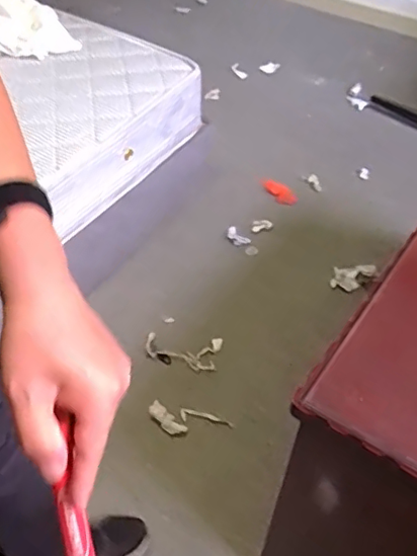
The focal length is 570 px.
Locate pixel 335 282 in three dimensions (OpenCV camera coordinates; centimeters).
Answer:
(37.1, 1.4, 173.3)

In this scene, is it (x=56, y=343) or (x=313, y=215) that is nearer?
(x=56, y=343)

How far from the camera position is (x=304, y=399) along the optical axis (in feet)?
2.154

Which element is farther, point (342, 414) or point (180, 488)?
point (180, 488)

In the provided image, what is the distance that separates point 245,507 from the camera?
4.301 ft

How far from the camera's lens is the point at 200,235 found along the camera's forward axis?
1833mm

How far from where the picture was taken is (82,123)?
156.1 centimetres

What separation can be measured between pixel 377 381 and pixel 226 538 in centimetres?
76.8

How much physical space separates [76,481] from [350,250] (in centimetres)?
154.2

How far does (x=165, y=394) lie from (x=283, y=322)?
40.7 centimetres

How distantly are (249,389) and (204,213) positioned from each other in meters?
0.626

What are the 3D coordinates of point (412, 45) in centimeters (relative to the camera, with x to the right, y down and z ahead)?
(86.5, -99.5, 260.3)

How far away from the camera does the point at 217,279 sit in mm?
1764

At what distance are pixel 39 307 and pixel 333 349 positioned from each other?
0.436 meters

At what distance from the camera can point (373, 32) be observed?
2519mm

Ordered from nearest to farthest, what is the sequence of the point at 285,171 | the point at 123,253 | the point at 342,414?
1. the point at 342,414
2. the point at 123,253
3. the point at 285,171

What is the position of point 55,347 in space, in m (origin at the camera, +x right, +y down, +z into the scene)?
(-0.102, 0.047, 0.368)

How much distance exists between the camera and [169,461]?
1383 mm

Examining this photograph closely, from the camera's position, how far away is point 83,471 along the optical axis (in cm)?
38.3

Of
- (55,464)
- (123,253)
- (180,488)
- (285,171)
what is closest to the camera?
(55,464)

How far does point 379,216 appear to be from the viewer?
1951mm

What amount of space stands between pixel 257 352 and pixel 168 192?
0.614 metres

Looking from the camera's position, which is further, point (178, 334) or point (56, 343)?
point (178, 334)
